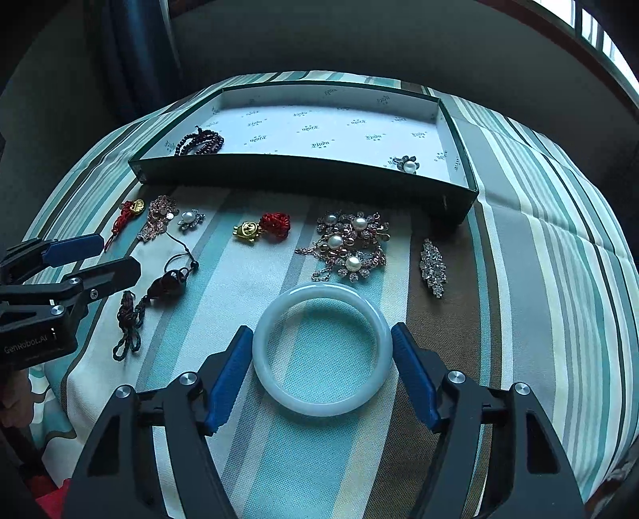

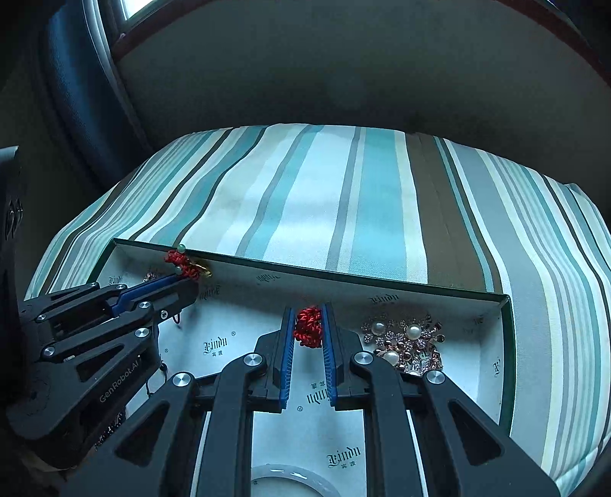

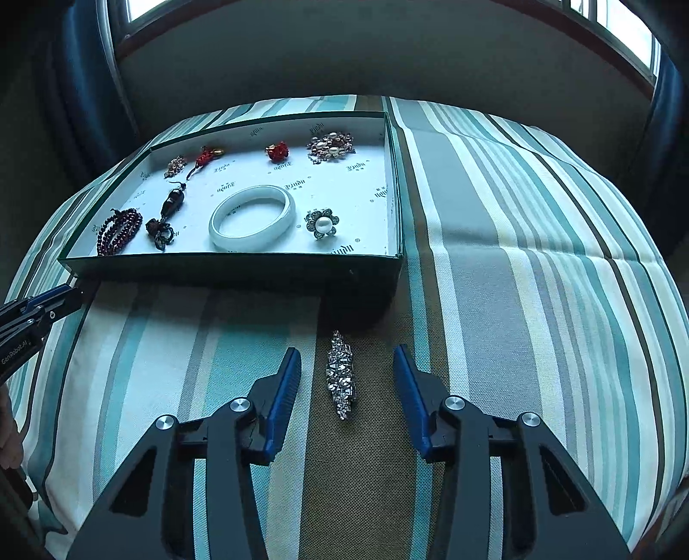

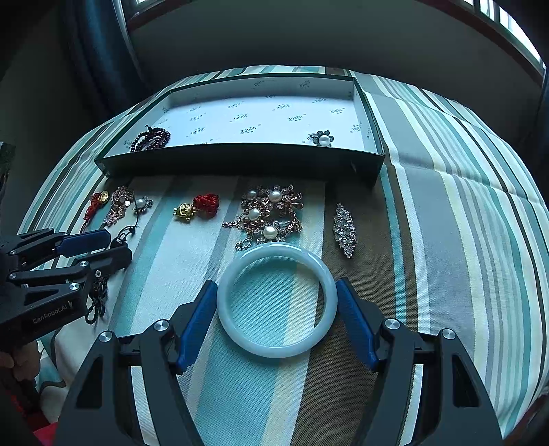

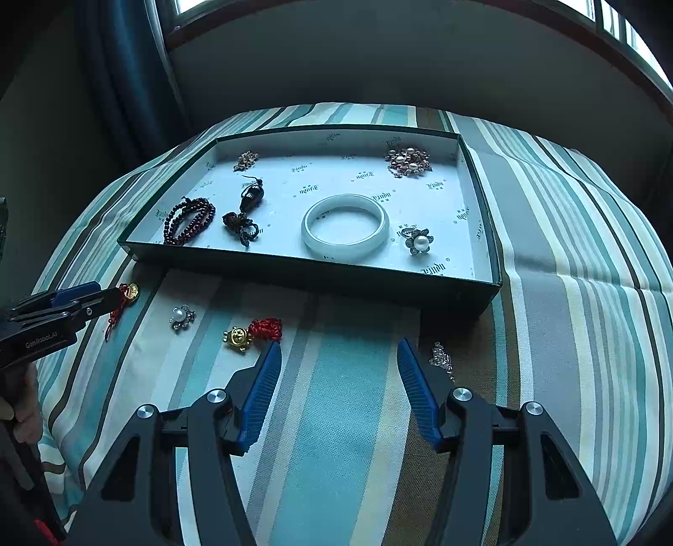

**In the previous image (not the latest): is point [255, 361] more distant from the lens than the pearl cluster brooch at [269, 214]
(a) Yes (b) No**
b

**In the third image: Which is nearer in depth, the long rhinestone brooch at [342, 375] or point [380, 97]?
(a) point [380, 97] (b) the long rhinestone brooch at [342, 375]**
b

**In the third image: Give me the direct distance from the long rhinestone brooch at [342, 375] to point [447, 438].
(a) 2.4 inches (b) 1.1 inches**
a

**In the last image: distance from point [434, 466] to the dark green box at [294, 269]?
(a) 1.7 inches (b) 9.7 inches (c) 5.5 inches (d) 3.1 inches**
c

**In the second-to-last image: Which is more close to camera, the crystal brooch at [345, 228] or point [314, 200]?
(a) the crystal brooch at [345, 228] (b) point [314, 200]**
a

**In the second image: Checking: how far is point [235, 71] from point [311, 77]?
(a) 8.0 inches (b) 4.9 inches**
a

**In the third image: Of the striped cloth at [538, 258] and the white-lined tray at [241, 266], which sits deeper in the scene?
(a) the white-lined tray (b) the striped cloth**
b

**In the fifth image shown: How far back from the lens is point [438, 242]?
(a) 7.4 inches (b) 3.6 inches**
a

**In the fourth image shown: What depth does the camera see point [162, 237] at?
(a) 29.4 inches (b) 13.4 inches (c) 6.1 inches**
c

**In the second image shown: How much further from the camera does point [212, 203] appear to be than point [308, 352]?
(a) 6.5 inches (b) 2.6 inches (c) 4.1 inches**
c

